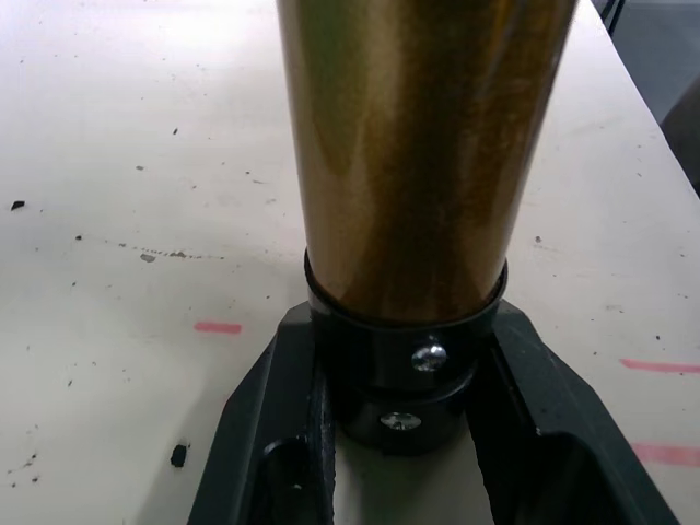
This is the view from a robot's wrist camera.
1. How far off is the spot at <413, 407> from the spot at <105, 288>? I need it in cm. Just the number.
9.0
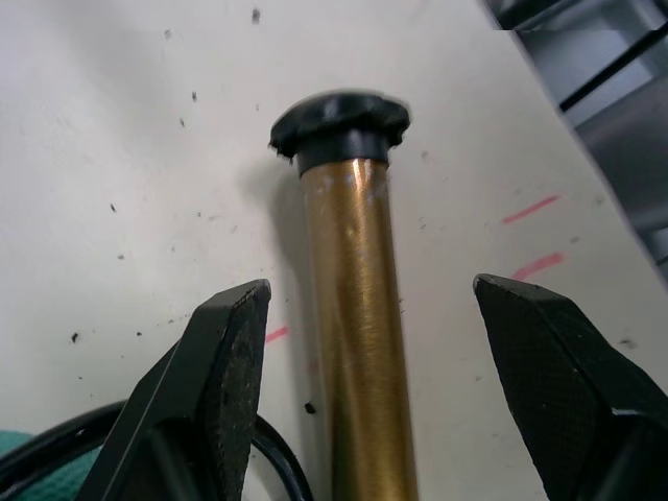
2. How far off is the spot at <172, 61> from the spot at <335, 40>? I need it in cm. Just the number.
7.0
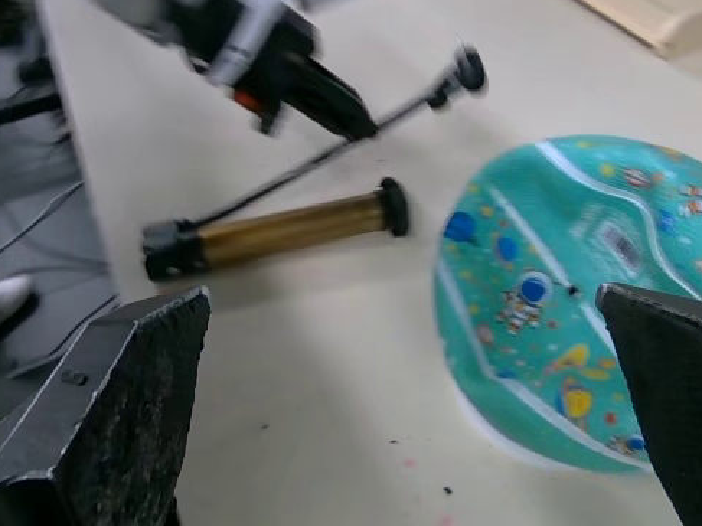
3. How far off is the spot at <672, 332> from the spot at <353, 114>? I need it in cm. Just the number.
32.1
